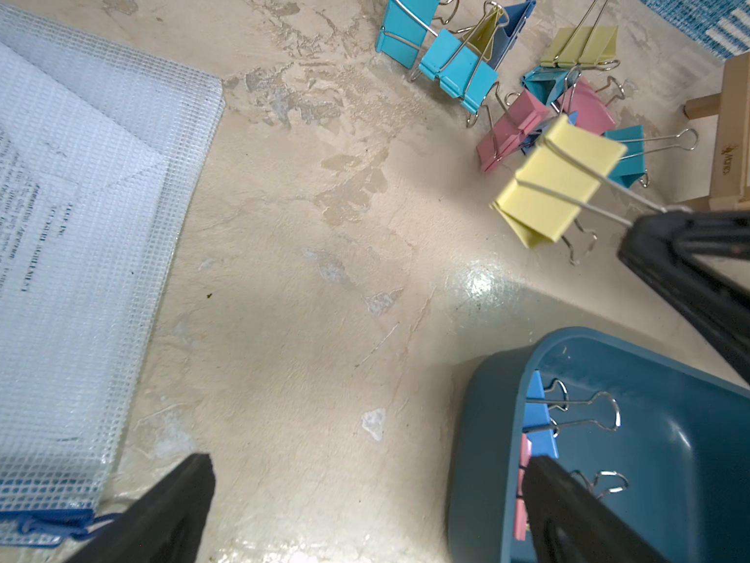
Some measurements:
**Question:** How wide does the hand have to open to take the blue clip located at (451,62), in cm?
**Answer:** 3.2

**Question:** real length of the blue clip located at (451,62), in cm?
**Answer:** 4.8

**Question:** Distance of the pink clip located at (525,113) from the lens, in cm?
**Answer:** 22.6

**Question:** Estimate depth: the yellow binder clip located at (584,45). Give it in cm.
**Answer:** 28.5

